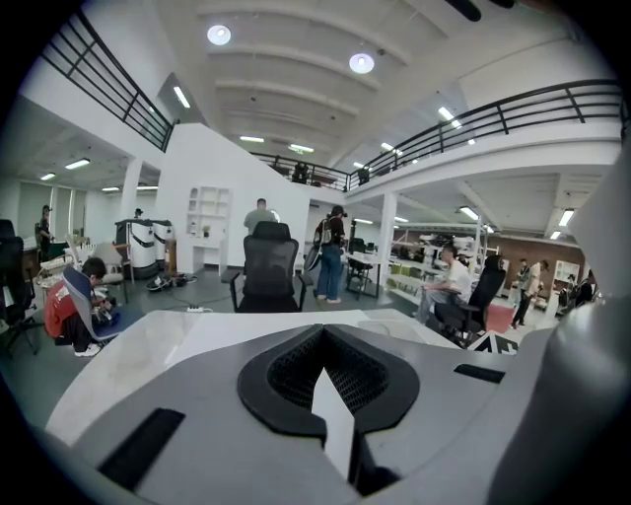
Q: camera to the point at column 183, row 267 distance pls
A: approximately 2.44 meters
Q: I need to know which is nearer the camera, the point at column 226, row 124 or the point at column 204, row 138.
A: the point at column 204, row 138
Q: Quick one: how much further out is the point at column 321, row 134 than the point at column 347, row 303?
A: approximately 3.21 meters
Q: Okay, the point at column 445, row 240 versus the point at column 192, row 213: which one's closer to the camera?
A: the point at column 445, row 240
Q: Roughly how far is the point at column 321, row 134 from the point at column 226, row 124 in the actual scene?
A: approximately 4.36 meters
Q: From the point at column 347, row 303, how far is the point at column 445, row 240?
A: approximately 2.04 meters
